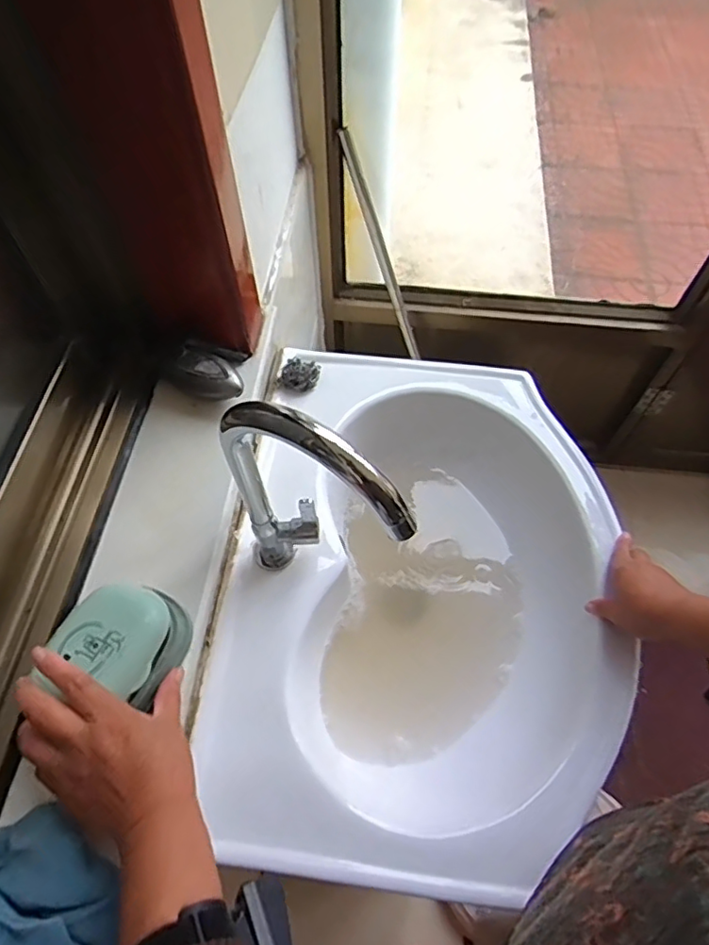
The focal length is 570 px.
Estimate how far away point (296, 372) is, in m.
0.758
